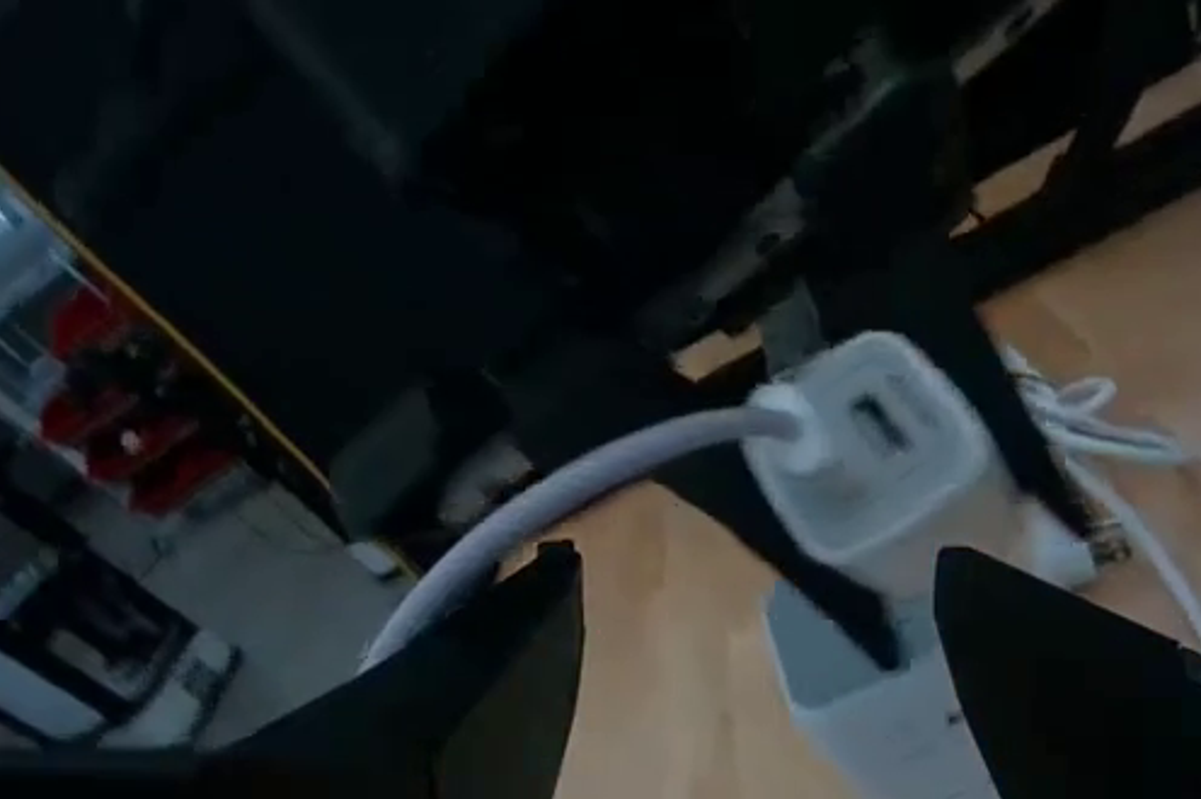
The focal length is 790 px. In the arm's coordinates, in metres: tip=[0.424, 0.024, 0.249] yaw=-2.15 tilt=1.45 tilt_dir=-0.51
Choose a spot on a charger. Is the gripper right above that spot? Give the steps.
Charger: pixel (875, 461)
Going straight down, the gripper lands: below the picture
Offset right in the picture ≈ 0.021 m
Offset up in the picture ≈ 0.026 m
Picture right, in the arm's axes = (cos(yaw), sin(yaw)) = (cos(-2.15), sin(-2.15)) = (-0.547, -0.837)
Picture up, in the arm's axes = (-sin(yaw), cos(yaw)) = (0.837, -0.547)
Move = offset right · picture right + offset up · picture up = 0.021 · (-0.547, -0.837) + 0.026 · (0.837, -0.547) = (0.010, -0.032) m
Target = tip + move = (0.424, 0.024) + (0.010, -0.032) = (0.434, -0.008) m
Distance to move = √(0.010² + (-0.032)²) = 0.034 m
Lined up (within 0.02 m)? 0.034 ≥ 0.02, so no
